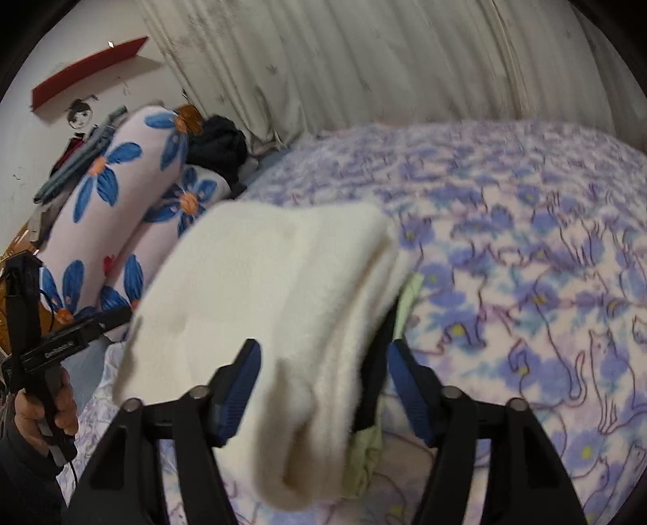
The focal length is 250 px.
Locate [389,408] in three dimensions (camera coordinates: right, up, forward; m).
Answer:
(0.055, -0.111, 0.186)

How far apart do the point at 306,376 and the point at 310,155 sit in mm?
779

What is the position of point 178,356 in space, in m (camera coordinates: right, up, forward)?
(-0.143, -0.077, 0.203)

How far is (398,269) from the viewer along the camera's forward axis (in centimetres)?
22.5

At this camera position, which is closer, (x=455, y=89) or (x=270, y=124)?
(x=455, y=89)

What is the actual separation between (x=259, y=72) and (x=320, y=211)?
97.2 cm

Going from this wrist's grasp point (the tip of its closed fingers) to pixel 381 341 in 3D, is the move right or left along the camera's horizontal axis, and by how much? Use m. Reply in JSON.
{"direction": "right", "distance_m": 0.046}

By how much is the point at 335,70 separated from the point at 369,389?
1.086 meters

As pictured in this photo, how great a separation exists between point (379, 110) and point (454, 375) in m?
1.020

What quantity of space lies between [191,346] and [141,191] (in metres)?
0.483

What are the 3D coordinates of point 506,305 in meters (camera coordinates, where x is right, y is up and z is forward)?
(0.179, -0.026, 0.195)

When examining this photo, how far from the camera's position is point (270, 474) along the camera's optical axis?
107 mm

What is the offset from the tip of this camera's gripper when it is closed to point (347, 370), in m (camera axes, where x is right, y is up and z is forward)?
(0.014, -0.023, 0.023)

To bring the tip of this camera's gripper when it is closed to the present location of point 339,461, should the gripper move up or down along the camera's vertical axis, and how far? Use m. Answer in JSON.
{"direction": "down", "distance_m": 0.079}

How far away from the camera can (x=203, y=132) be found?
2.451 feet

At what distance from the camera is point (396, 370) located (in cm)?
9.7

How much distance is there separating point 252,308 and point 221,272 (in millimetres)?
68

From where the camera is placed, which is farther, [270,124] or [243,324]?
[270,124]

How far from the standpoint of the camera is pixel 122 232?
0.434 m

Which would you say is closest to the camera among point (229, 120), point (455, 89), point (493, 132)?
point (493, 132)

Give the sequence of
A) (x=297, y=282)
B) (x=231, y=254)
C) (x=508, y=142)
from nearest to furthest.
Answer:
(x=297, y=282), (x=231, y=254), (x=508, y=142)

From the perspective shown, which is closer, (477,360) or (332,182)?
(477,360)

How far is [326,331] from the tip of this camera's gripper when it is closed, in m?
0.031

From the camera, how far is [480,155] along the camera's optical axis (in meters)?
0.404

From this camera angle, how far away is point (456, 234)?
0.280 m

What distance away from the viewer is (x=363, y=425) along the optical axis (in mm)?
162

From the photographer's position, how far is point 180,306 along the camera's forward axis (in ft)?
0.768
